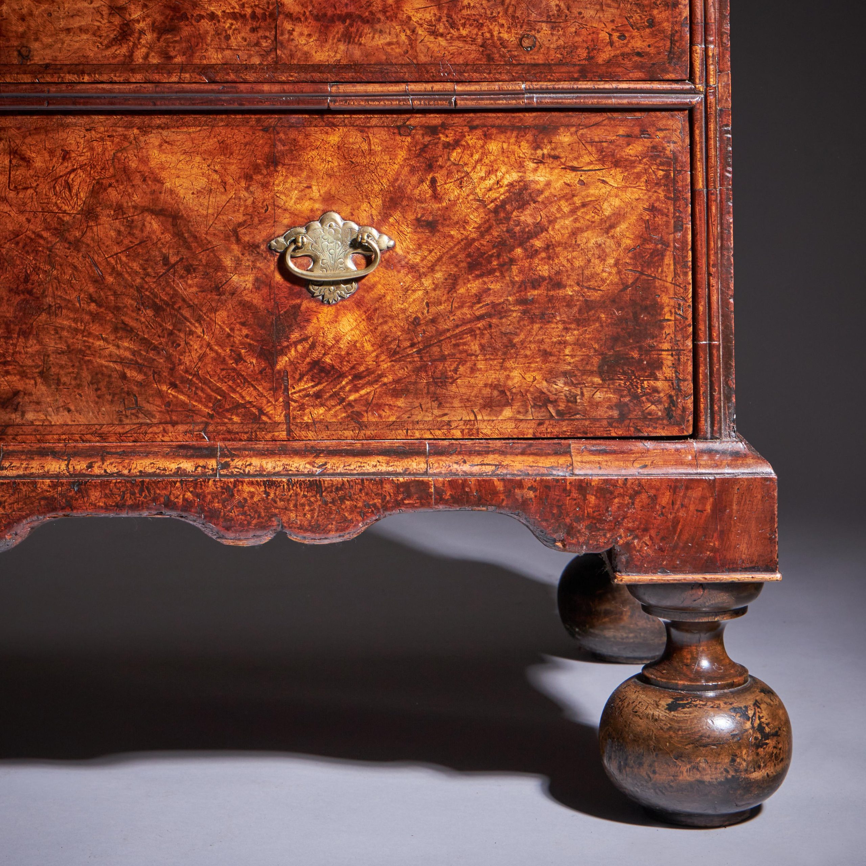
### At what distance from the camera does the turned bun foot seen at 696,717 appear?
A) 0.50 m B) 0.80 m C) 2.08 m D) 1.29 m
D) 1.29 m

### Report the point-to-point distance between the engraved brass plate seen at 332,254 and the turned bun foot seen at 696,717.
A) 0.59 m B) 0.28 m C) 0.41 m D) 0.86 m
C) 0.41 m

### How far is the spot at 300,8 located from the spot at 712,582?
A) 0.49 m B) 0.26 m C) 0.93 m D) 0.13 m
A) 0.49 m

### Taking depth into account, what's the distance between the spot at 379,81 and the spot at 13,393?
A) 0.23 m B) 0.33 m
B) 0.33 m

### What is the depth value of the engraved brass plate?
A) 2.78 m B) 0.59 m C) 6.01 m D) 1.28 m
D) 1.28 m

